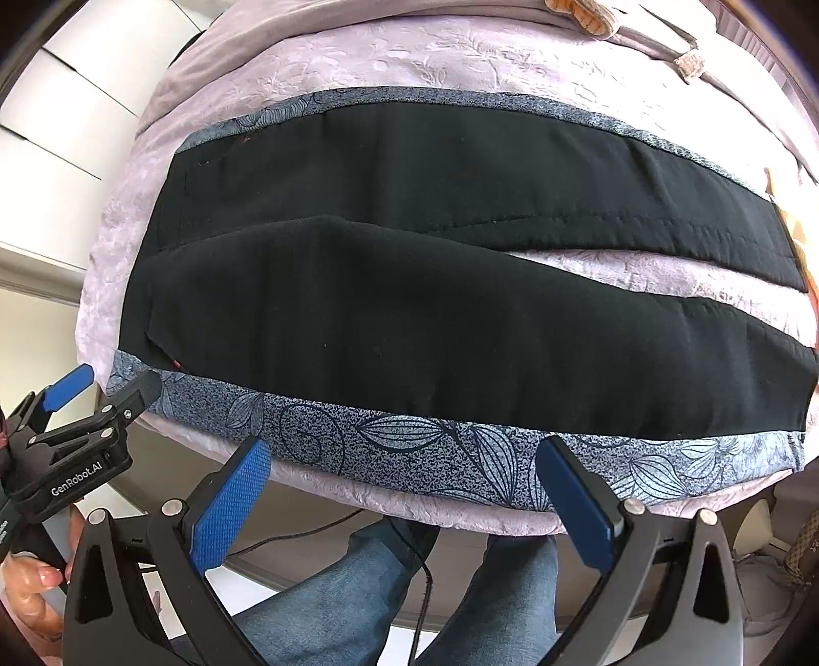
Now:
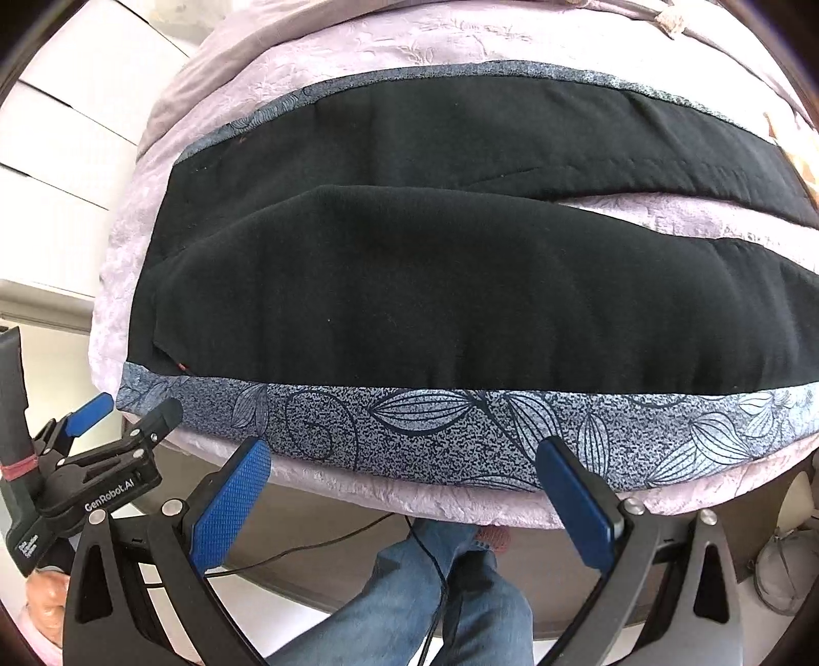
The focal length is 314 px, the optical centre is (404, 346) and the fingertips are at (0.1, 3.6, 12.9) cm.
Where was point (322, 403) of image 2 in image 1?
[314, 417]
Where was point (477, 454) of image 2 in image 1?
[444, 471]
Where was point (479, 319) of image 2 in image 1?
[455, 361]
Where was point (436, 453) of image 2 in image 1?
[411, 468]
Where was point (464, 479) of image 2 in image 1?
[432, 491]
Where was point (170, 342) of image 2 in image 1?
[166, 338]
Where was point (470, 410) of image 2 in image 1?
[442, 436]
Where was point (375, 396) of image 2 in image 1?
[362, 417]
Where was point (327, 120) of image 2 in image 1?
[334, 134]
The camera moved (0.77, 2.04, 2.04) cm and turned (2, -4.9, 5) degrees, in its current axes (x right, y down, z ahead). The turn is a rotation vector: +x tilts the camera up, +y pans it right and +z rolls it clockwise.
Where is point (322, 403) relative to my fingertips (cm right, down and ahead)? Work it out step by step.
In image 1: (314, 417)
Lens distortion: too large to triangulate
Depth ≈ 14.2 cm
Right of the camera ≈ -3.9 cm
Down from the camera ≈ 2.7 cm
From the fingertips = (right, down, depth) - fingertips = (-3.9, 2.7, 14.2) - (0.1, 3.6, 12.9) = (-4.0, -0.9, 1.3) cm
Between the fingers? maybe
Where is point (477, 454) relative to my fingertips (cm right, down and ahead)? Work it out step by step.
In image 1: (444, 471)
Lens distortion: too large to triangulate
Depth ≈ 12.0 cm
Right of the camera ≈ 2.9 cm
Down from the camera ≈ 4.4 cm
From the fingertips = (right, down, depth) - fingertips = (2.9, 4.4, 12.0) - (0.1, 3.6, 12.9) = (2.8, 0.8, -0.9) cm
Between the fingers? maybe
